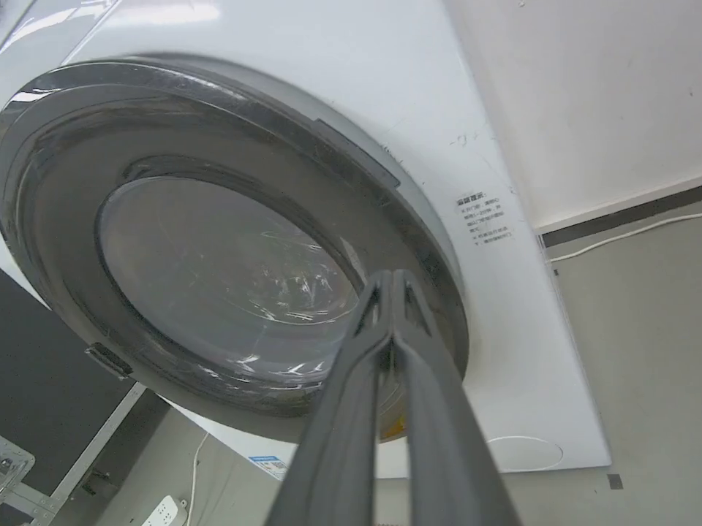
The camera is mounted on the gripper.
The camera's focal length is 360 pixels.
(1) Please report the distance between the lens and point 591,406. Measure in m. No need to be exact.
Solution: around 0.36 metres
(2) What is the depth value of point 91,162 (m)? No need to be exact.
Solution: around 0.30 metres
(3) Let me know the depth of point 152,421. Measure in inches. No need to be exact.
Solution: around 52 inches
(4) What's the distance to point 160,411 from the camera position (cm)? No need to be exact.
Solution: around 135 centimetres
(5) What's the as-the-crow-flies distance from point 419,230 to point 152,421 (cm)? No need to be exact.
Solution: around 144 centimetres
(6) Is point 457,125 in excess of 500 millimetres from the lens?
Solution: no
